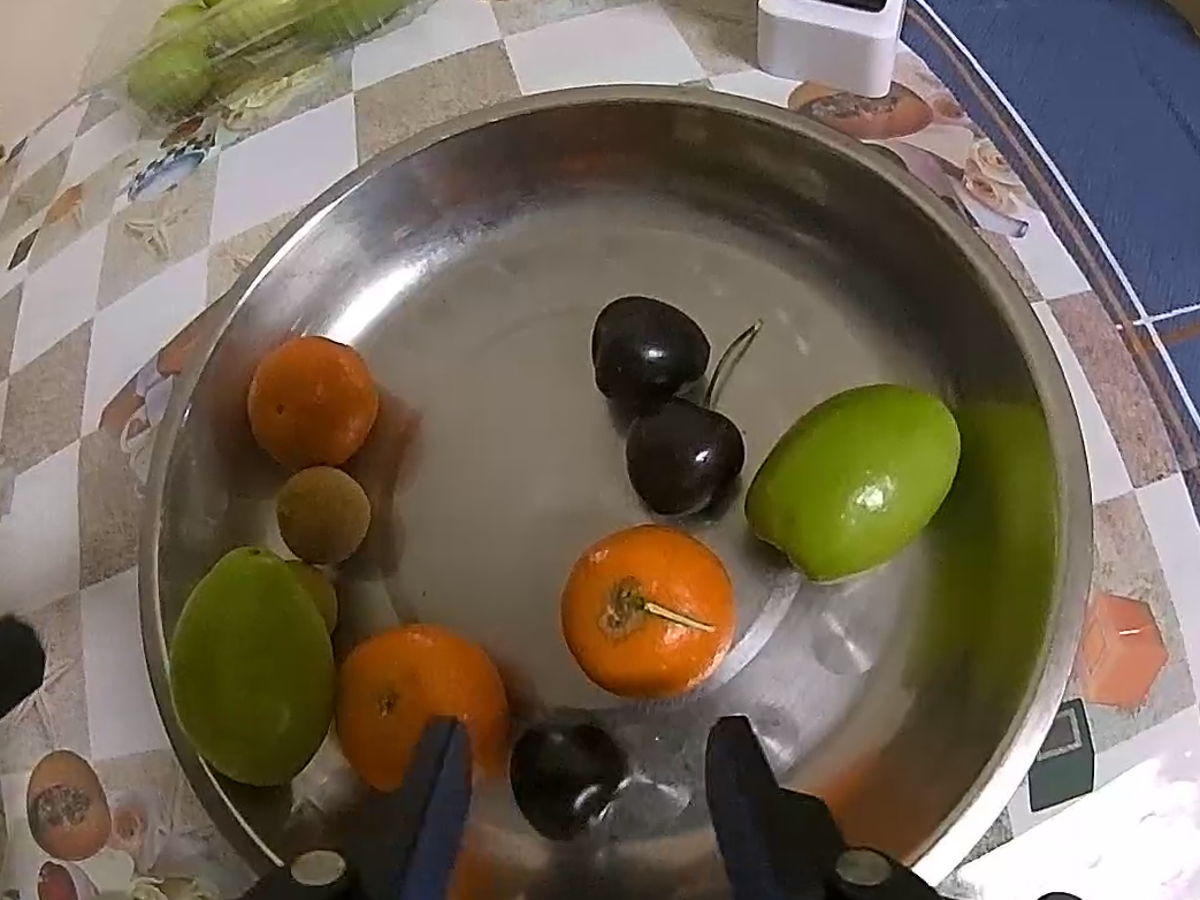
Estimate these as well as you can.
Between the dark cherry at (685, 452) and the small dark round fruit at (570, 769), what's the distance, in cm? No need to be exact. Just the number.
7
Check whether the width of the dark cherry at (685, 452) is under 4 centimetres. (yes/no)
Yes.
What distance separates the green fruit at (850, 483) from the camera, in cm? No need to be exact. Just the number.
14
